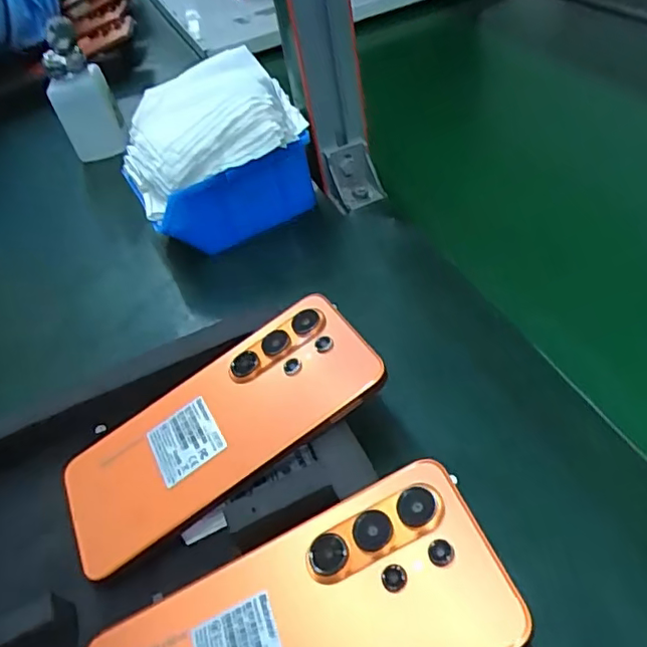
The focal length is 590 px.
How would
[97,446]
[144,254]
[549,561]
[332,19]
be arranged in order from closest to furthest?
1. [549,561]
2. [97,446]
3. [144,254]
4. [332,19]

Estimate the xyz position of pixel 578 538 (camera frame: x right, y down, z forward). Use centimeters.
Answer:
(11.4, 9.7, 26.6)

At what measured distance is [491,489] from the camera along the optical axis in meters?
0.291

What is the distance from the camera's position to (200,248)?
1.494ft

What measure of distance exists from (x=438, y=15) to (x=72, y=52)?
1.767 feet

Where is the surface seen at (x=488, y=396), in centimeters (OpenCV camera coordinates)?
(9.0, 4.0, 32.4)

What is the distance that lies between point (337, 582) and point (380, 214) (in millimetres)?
300

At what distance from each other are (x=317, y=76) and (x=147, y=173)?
0.401 metres

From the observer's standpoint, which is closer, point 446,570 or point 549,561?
point 446,570

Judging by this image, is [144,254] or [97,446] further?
[144,254]

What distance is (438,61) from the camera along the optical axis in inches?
38.58

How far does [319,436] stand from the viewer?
285mm

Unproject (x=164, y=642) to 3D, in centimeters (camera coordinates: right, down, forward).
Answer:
(-6.4, 12.8, 23.9)

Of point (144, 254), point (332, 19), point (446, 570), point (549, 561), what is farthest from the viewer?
point (332, 19)

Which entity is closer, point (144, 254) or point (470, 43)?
point (144, 254)

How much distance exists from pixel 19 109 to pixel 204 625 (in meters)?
0.889

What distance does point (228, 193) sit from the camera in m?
0.434

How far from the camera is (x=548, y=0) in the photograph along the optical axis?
0.932 meters

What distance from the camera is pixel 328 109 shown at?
849 millimetres

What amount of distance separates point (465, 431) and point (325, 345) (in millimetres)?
87

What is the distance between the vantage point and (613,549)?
25.9 centimetres

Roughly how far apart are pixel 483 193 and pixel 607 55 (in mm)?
255

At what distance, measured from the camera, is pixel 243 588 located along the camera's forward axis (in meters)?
0.241
